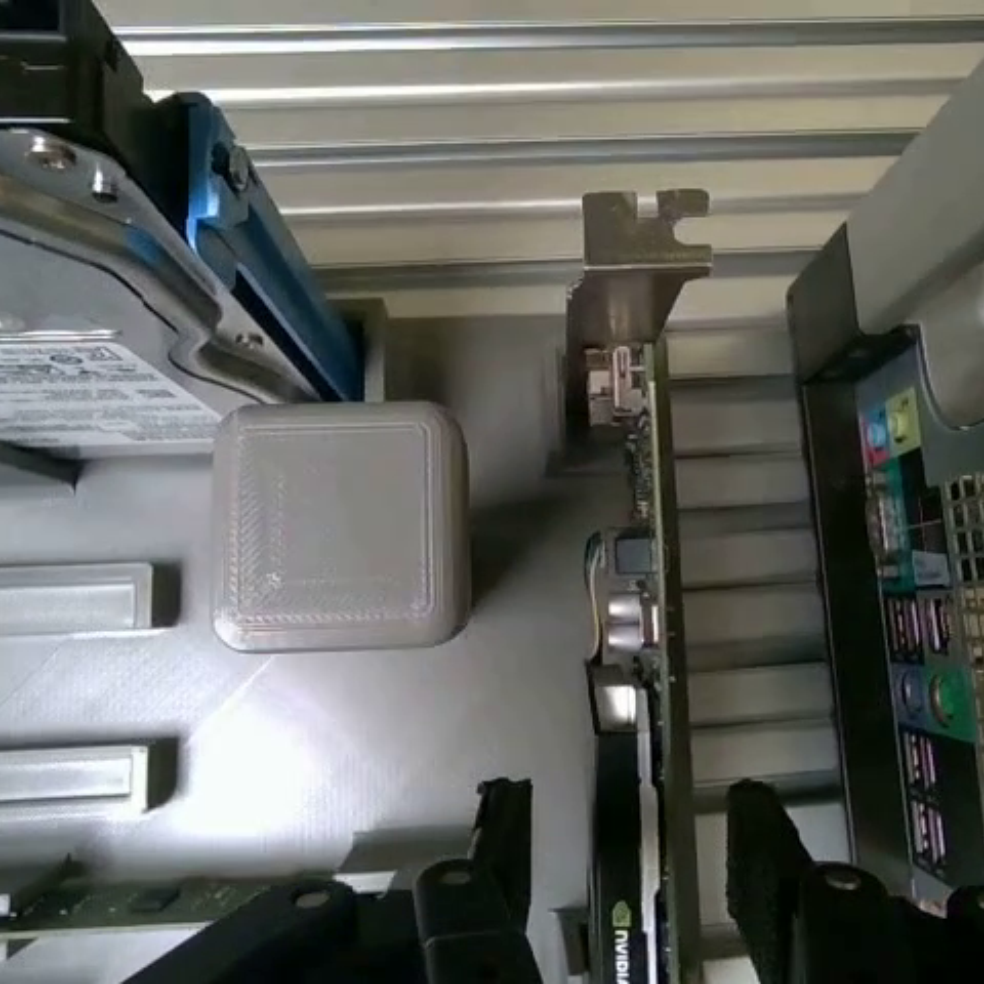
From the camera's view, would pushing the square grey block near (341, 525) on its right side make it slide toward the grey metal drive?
yes

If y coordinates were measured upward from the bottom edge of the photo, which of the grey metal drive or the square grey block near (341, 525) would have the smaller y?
the square grey block

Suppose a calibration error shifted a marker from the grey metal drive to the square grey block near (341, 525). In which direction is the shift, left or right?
right

